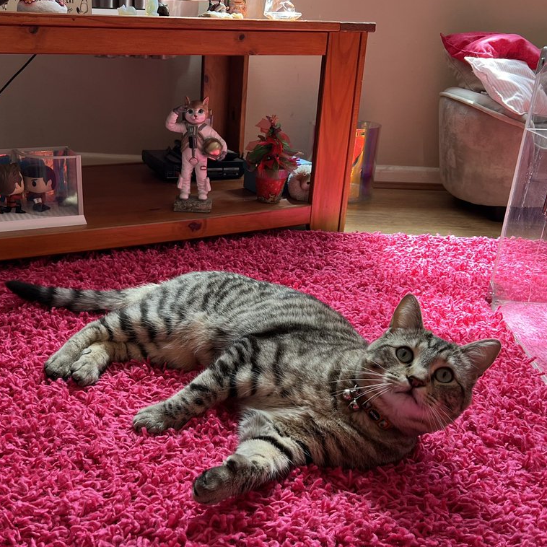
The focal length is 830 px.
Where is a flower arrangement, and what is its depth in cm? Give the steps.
Pixel: (271, 149)
Edge pixels: (264, 117), (276, 173)
Size in pixels = sqrt((276 - 264)^2 + (173 - 117)^2) = 57 px
True size ≈ 12.1 cm
Depth = focal length * true size / size in pixels = 830 * 12.1 / 57 = 176.2 cm
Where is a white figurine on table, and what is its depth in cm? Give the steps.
Pixel: (195, 151)
Edge pixels: (195, 101), (195, 211)
Size in pixels = 211 - 101 = 110 px
True size ≈ 21.9 cm
Depth = focal length * true size / size in pixels = 830 * 21.9 / 110 = 165.2 cm
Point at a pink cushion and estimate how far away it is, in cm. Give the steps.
Pixel: (491, 46)
Edge pixels: (442, 41), (540, 51)
Size in pixels = sqrt((540 - 442)^2 + (51 - 41)^2) = 99 px
True size ≈ 23.7 cm
Depth = focal length * true size / size in pixels = 830 * 23.7 / 99 = 198.7 cm
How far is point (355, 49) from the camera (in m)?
1.67
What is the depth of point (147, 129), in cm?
217.9
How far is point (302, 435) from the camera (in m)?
1.09
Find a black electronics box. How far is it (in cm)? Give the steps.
Pixel: (173, 162)
Edge pixels: (141, 158), (242, 169)
Size in pixels = sqrt((242 - 141)^2 + (169 - 158)^2) = 102 px
True size ≈ 24.0 cm
Depth = focal length * true size / size in pixels = 830 * 24.0 / 102 = 195.3 cm
